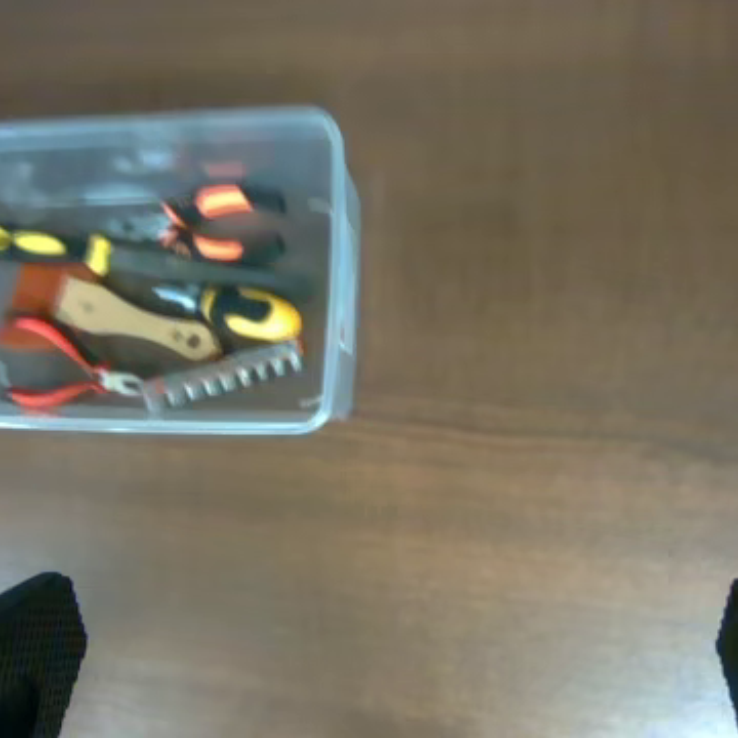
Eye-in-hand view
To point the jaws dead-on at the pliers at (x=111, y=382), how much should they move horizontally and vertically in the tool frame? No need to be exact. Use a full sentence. Move the gripper 21 cm to the left and 14 cm down.
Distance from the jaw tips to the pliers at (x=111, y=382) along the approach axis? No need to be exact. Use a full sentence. Moving straight along its axis, the tool tip reaches the level of the pliers at (x=111, y=382) after 36 cm.
